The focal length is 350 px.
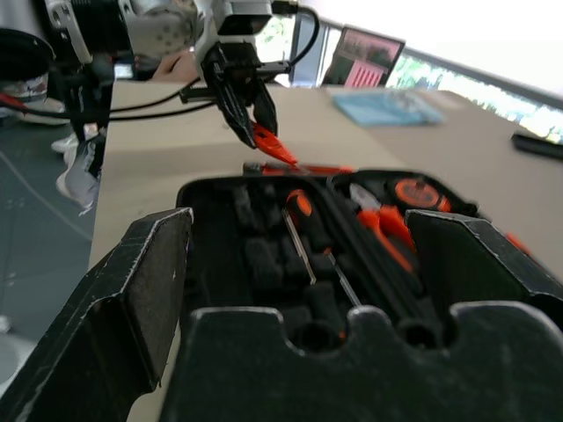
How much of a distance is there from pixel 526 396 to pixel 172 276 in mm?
68

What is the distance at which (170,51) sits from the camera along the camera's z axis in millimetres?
334

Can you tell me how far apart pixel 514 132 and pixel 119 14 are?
2.275 ft

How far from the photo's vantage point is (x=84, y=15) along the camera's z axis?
28.4cm

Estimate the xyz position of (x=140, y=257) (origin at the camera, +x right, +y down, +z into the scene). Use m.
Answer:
(-0.026, 0.009, 0.065)

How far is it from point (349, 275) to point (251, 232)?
0.091 metres

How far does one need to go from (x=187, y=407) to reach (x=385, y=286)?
229 mm

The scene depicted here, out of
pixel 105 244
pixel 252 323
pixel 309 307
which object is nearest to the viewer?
pixel 252 323

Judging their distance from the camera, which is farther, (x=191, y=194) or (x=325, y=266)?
(x=191, y=194)

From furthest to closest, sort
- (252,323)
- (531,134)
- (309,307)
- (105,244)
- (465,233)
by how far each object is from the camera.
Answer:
(531,134) → (105,244) → (309,307) → (465,233) → (252,323)

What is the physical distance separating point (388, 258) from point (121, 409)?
241 millimetres

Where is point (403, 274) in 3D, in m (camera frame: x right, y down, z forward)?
(0.095, 0.050, 0.264)

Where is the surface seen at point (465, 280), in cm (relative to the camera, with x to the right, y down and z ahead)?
(3.9, 1.5, 7.3)

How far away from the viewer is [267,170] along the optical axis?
1.266 feet

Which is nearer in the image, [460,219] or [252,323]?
[252,323]

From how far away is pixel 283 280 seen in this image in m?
0.252

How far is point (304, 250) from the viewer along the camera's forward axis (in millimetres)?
281

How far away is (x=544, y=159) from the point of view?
0.569 metres

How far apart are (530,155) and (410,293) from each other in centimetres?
48.4

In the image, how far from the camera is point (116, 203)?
0.338 m

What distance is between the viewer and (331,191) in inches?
13.51

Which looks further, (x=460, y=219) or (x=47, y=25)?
(x=47, y=25)

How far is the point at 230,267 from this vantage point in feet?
0.887
